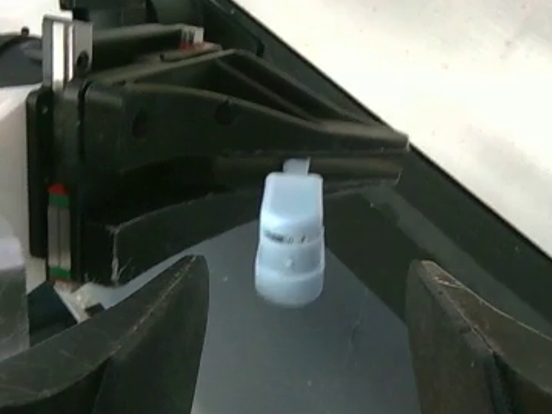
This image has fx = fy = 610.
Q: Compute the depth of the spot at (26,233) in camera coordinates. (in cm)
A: around 18 centimetres
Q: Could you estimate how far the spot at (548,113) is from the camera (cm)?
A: around 40 centimetres
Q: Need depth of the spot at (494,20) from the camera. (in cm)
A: around 42 centimetres
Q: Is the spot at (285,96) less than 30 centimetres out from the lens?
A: yes
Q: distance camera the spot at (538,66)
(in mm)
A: around 401 millimetres
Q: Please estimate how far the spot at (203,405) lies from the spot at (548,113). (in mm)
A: around 569 millimetres
